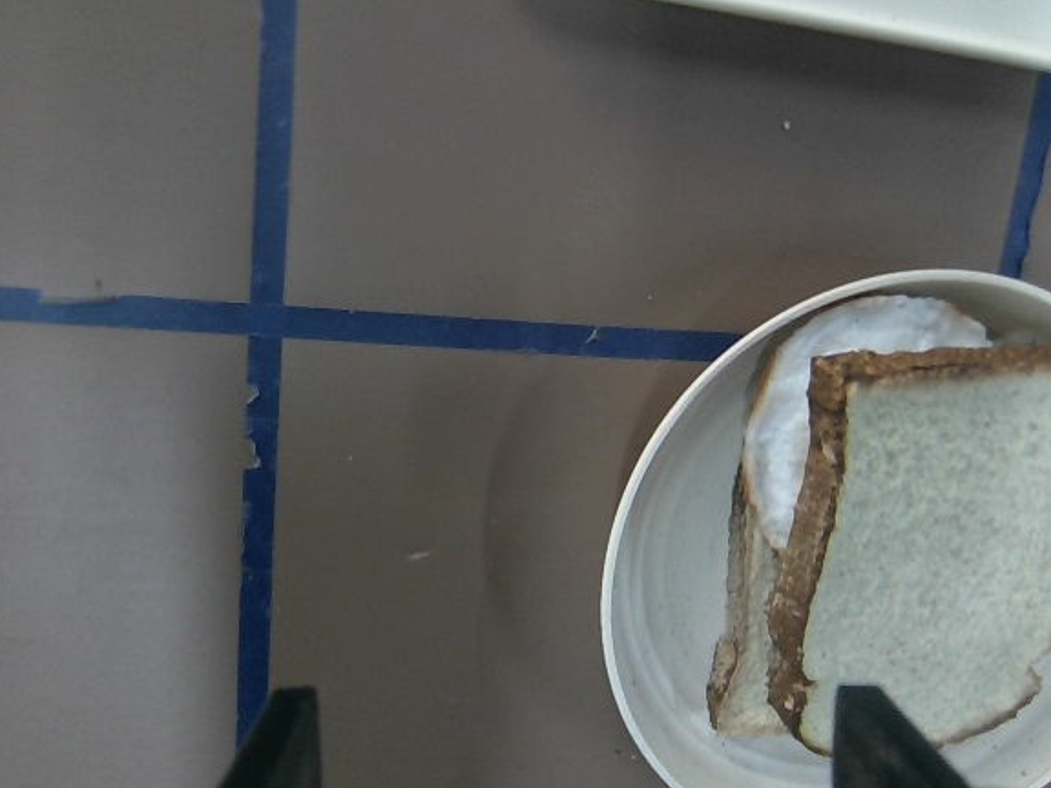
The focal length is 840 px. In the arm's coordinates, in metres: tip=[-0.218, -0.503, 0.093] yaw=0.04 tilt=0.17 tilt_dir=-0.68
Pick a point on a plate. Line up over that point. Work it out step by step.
Plate: at (663, 606)
Where the gripper would land: (494, 503)
Gap right in the picture: about 0.056 m
Gap up in the picture: about -0.036 m
Picture right, in the arm's axes = (cos(yaw), sin(yaw)) = (cos(0.04), sin(0.04)) = (0.999, 0.040)
Picture up, in the arm's axes = (-sin(yaw), cos(yaw)) = (-0.040, 0.999)
Move = gap right * picture right + gap up * picture up = 0.056 * (0.999, 0.040) + (-0.036) * (-0.040, 0.999) = (0.057, -0.034) m
New position = tip + move = (-0.218, -0.503) + (0.057, -0.034) = (-0.161, -0.537) m
Distance to move = sqrt(0.057^2 + (-0.034)^2) = 0.066 m
Lined up before the move (within 0.02 m)? 0.066 >= 0.02, so no
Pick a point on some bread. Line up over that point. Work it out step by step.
Bread: at (929, 575)
Where the gripper would land: (494, 503)
Gap right in the picture: about 0.126 m
Gap up in the picture: about -0.014 m
Picture right, in the arm's axes = (cos(yaw), sin(yaw)) = (cos(0.04), sin(0.04)) = (0.999, 0.040)
Picture up, in the arm's axes = (-sin(yaw), cos(yaw)) = (-0.040, 0.999)
Move = gap right * picture right + gap up * picture up = 0.126 * (0.999, 0.040) + (-0.014) * (-0.040, 0.999) = (0.126, -0.009) m
New position = tip + move = (-0.218, -0.503) + (0.126, -0.009) = (-0.092, -0.512) m
Distance to move = sqrt(0.126^2 + (-0.009)^2) = 0.126 m
Lined up before the move (within 0.02 m)? 0.126 >= 0.02, so no
